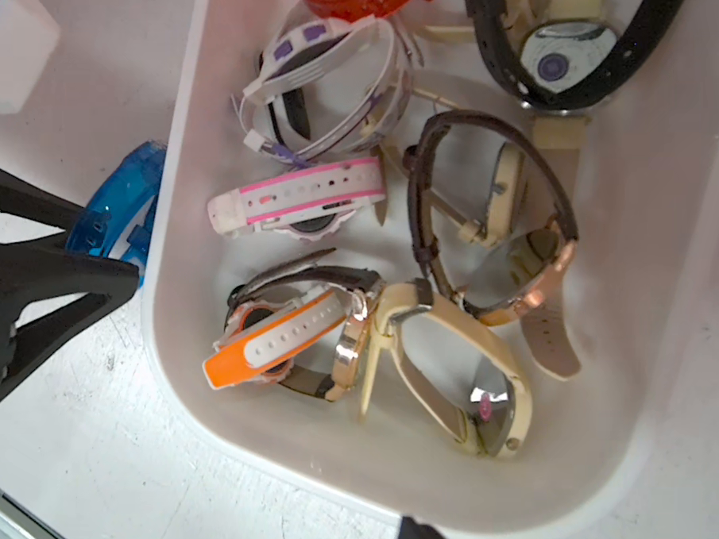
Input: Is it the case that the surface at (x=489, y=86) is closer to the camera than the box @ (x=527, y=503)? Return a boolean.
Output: False
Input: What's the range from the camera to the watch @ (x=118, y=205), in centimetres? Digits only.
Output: 20.6
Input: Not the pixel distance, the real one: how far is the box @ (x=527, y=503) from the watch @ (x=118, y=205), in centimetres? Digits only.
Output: 17.6
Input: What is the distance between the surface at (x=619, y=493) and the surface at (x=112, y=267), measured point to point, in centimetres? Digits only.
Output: 17.9
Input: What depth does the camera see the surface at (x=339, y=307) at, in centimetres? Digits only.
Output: 22.1
